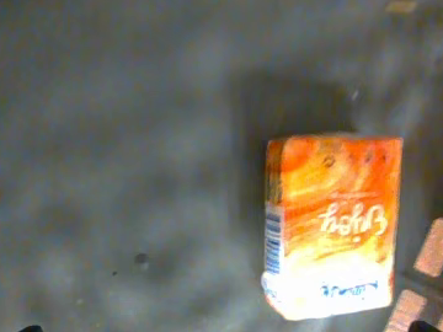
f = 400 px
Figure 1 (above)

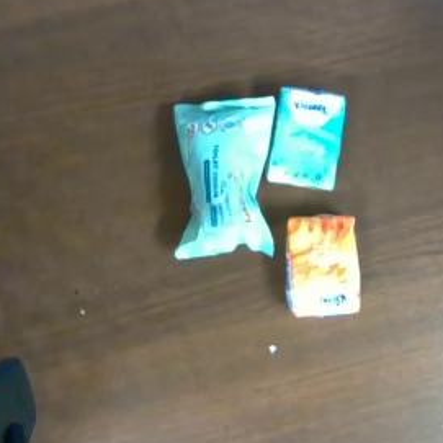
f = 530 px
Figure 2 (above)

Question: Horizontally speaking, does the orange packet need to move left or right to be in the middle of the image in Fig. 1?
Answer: left

